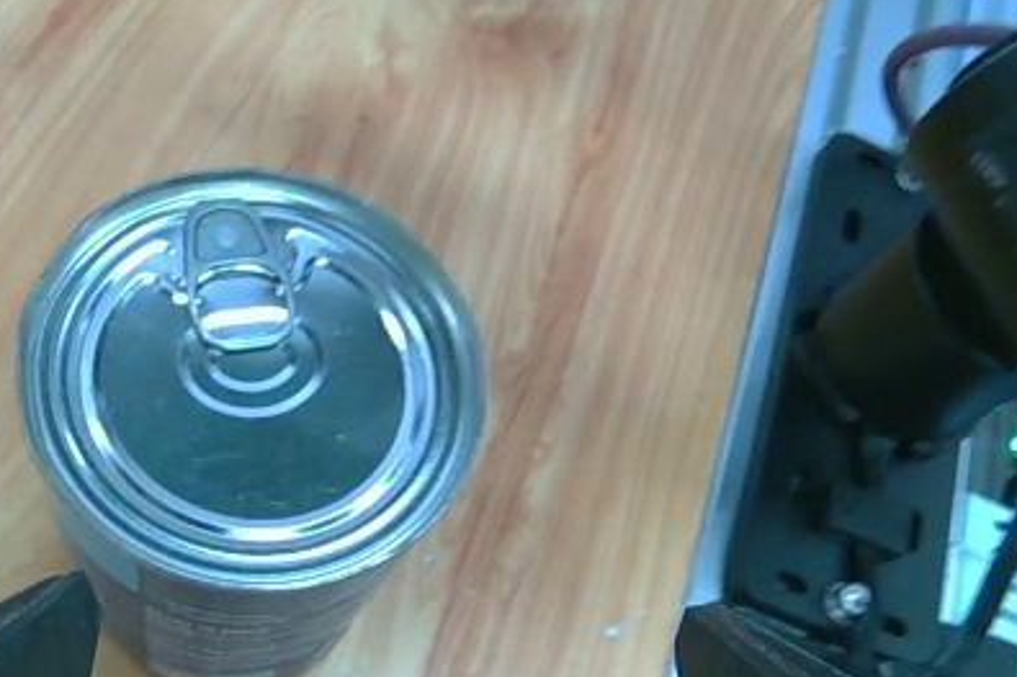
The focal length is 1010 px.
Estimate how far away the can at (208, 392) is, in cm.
18.2
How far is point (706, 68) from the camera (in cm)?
39.1
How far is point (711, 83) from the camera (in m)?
0.389
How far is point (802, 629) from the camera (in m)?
0.312
